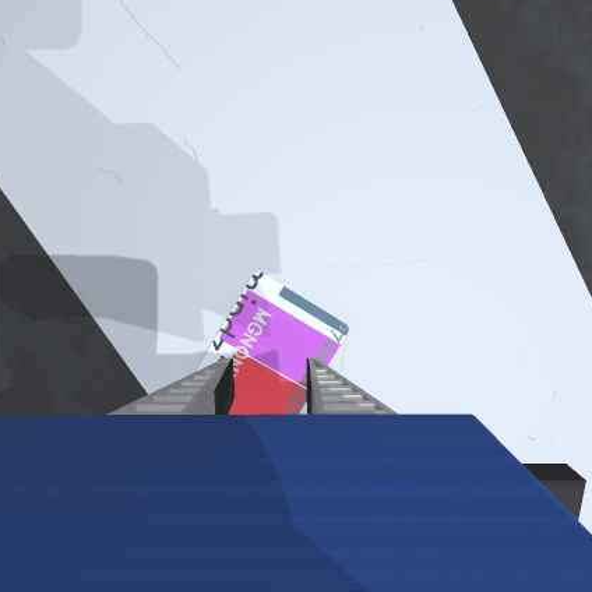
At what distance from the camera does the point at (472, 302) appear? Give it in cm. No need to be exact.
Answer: 19 cm.
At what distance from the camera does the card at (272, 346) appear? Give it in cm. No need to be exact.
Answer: 18 cm.
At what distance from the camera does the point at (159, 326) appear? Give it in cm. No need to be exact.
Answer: 17 cm.
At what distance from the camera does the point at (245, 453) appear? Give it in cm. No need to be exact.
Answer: 5 cm.
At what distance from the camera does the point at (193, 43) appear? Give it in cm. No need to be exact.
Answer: 17 cm.
